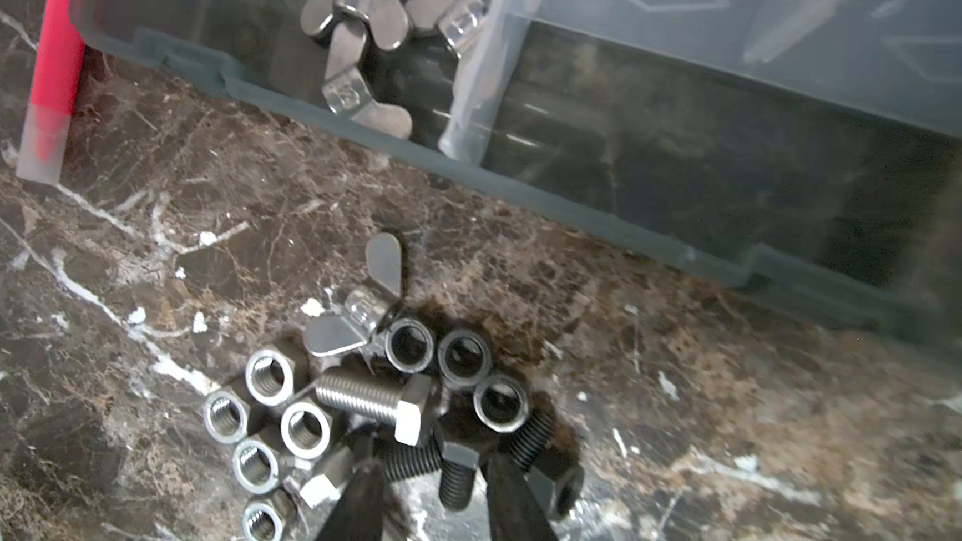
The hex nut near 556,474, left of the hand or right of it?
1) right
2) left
1
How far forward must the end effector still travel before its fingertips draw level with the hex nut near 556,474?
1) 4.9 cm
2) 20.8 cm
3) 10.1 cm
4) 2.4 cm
4
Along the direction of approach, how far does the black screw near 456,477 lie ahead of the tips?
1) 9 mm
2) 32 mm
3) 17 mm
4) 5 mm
2
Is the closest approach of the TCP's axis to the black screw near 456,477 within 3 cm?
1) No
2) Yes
1
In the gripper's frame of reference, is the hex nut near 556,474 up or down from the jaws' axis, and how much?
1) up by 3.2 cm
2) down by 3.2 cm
2
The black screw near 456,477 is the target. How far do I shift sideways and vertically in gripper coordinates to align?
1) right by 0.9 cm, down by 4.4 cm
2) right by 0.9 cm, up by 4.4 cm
1
